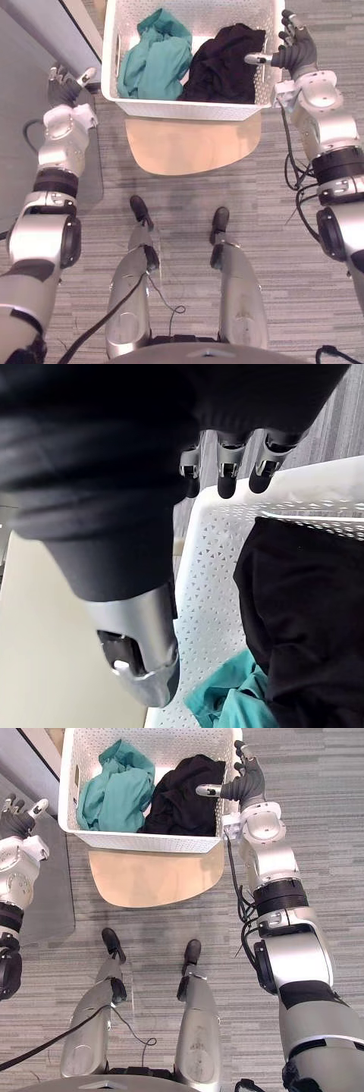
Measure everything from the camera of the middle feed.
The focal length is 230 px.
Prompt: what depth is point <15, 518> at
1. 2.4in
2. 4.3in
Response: 1

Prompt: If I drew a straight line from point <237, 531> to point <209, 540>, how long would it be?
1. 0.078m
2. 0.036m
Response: 2

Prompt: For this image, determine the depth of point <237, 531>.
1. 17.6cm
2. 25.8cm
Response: 2

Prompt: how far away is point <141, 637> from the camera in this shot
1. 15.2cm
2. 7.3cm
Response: 2

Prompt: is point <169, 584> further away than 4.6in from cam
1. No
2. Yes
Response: 1

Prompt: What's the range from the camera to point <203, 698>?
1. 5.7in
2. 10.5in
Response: 2

